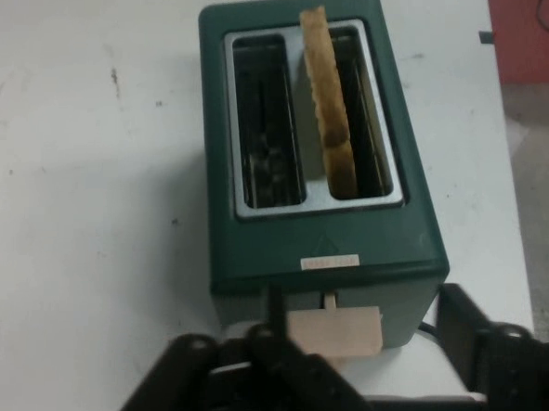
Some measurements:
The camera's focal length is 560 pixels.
distance from camera to the point at column 450, row 67: 22 in.
depth to the point at column 320, row 312: 12 in.
range to the point at column 238, row 97: 14 in.
